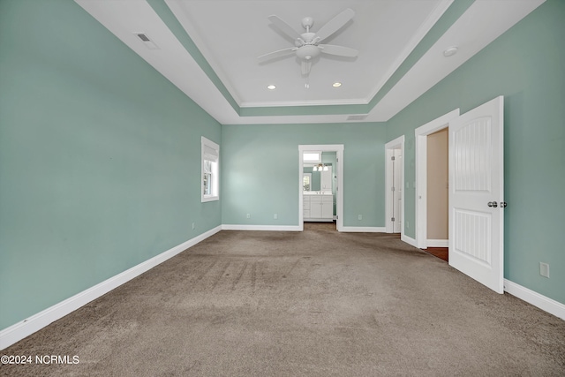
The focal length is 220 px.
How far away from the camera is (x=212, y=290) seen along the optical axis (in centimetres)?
229

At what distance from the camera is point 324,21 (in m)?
2.54

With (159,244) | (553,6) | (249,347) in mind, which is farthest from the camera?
(159,244)

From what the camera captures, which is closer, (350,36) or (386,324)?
(386,324)

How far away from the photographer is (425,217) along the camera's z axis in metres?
3.93

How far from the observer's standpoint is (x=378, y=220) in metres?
5.43

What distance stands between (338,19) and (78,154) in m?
2.70

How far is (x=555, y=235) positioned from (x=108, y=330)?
362 centimetres

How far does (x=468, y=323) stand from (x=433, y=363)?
2.19ft

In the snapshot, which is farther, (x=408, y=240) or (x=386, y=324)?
(x=408, y=240)

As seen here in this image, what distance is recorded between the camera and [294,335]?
158cm

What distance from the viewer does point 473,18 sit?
2.05m

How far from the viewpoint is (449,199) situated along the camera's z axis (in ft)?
9.91

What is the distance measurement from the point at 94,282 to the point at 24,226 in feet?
2.63

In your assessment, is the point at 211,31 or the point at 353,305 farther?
the point at 211,31

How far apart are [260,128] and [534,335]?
5.33m

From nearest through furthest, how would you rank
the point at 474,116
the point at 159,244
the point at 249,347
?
the point at 249,347, the point at 474,116, the point at 159,244

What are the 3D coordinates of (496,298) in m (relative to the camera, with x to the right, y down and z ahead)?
(2.03, 1.05, 2.11)

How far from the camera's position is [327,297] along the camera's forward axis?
2133mm

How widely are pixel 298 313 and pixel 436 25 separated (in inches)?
127

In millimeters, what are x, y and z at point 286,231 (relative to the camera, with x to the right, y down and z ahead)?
(98, 1066, 5484)

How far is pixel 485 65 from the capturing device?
251 cm

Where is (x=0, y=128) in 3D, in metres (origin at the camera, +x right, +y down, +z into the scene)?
(-1.81, -0.38, 1.43)
